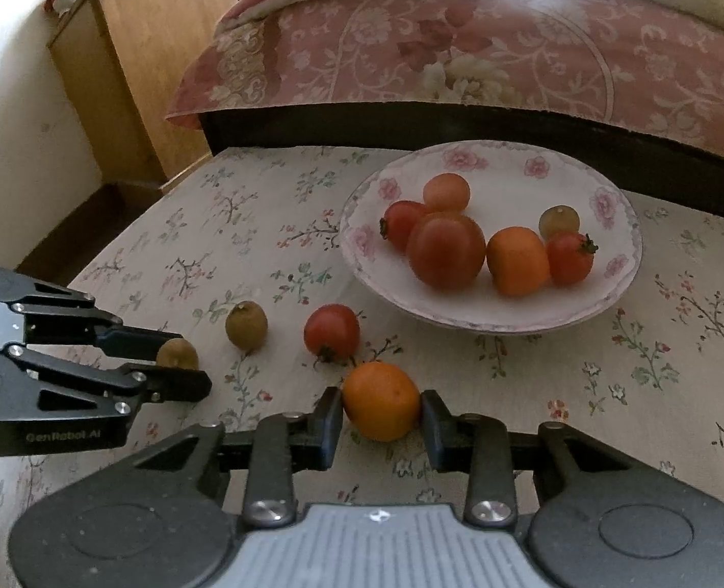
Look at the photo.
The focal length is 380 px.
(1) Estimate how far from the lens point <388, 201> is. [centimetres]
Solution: From the viewpoint of this photo, point <388, 201> is 25.6 centimeters away.
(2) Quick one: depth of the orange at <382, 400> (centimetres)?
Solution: The orange at <382, 400> lies at roughly 13.1 centimeters from the camera.
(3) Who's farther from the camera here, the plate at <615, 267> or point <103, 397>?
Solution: Between the plate at <615, 267> and point <103, 397>, the object deeper in the scene is the plate at <615, 267>.
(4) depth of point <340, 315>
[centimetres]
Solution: Looking through the camera, point <340, 315> is about 19.0 centimeters away.
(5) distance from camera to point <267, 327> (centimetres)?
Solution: From where the picture was taken, point <267, 327> is about 21.2 centimeters away.
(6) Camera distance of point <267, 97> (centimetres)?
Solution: From the viewpoint of this photo, point <267, 97> is 36.5 centimeters away.
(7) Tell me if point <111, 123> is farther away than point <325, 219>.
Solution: yes
